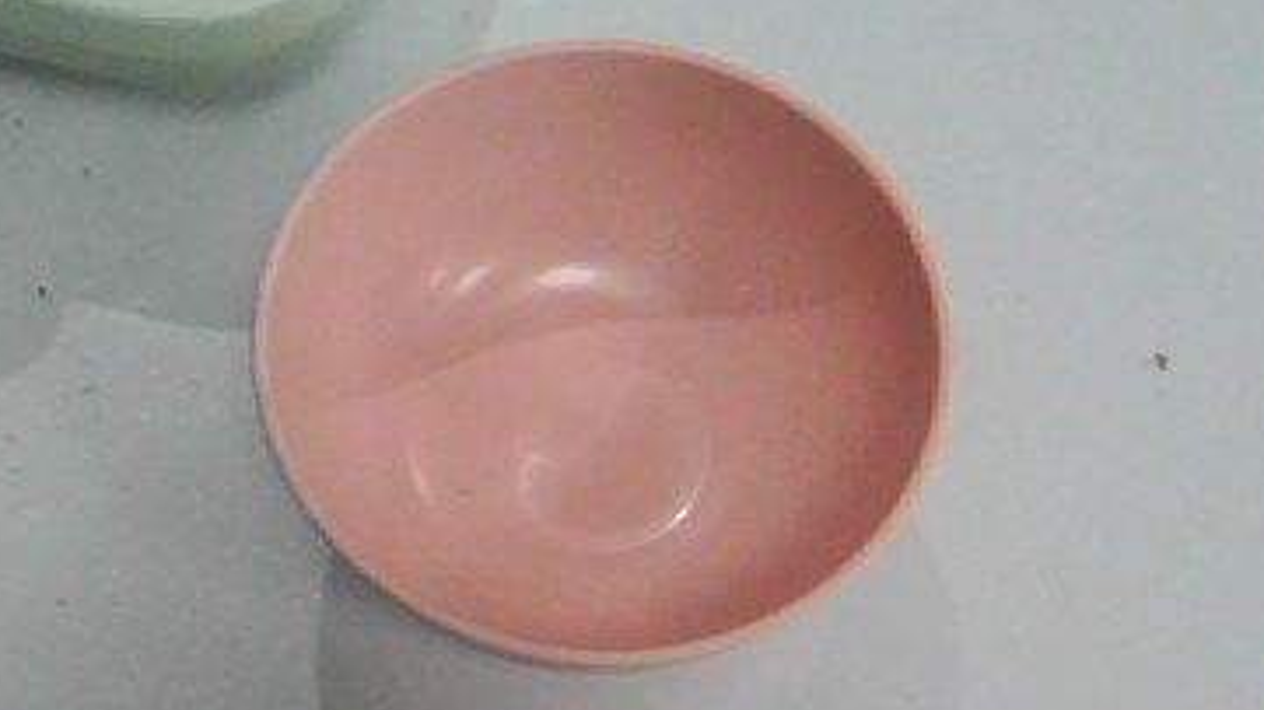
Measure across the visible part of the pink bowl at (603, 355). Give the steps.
Real span ≈ 13.4 cm
Edges: (312, 513), (891, 187)
Span in pixels = √((891 − 312)² + (513 − 187)²) = 664 px
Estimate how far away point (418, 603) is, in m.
0.312
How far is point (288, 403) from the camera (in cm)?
33.7
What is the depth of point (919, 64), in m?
0.429
